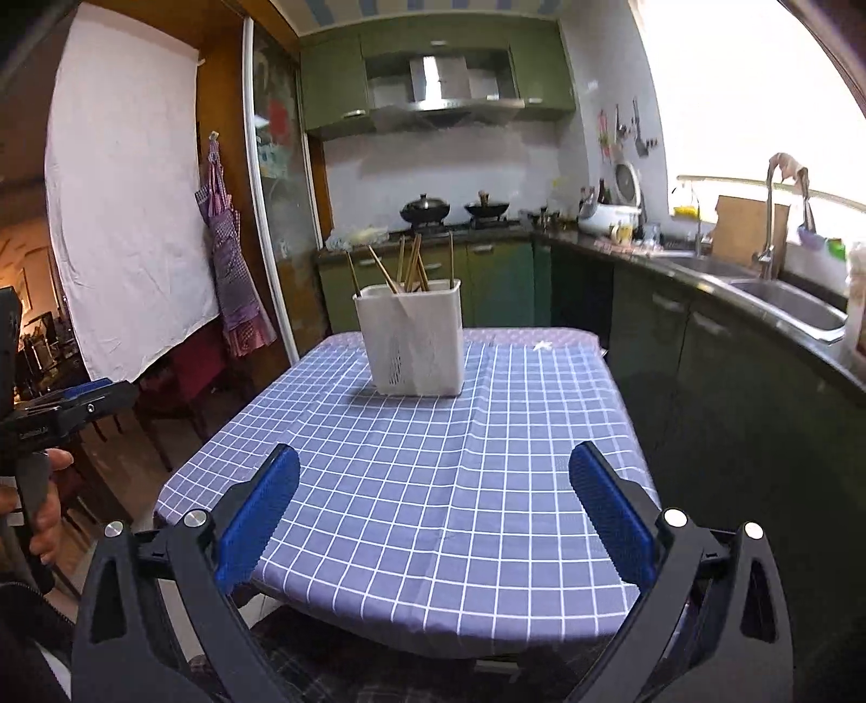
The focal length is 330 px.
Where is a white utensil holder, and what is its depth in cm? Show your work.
Pixel: (413, 333)
Edge pixels: (364, 342), (462, 337)
Size in pixels = sqrt((462 - 364)^2 + (342 - 337)^2) = 98 px
Physical size ≈ 14.1 cm
Distance from the camera = focal length * physical size / size in pixels = 330 * 14.1 / 98 = 47.5 cm
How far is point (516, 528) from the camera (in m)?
0.269
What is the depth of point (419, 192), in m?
2.177
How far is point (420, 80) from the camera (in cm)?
159.2
